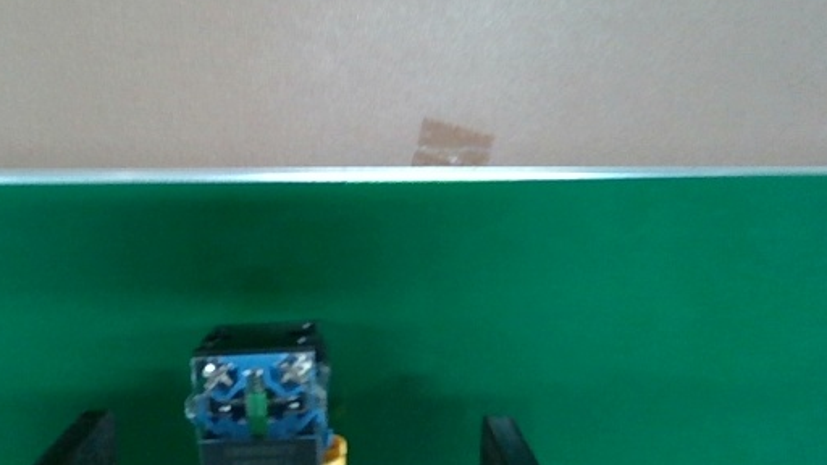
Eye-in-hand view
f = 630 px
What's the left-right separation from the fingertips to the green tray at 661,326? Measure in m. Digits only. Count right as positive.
0.105
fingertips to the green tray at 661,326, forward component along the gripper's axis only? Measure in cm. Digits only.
2.3
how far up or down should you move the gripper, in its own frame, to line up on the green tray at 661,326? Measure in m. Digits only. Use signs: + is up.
0.021
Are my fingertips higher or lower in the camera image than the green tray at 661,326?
lower
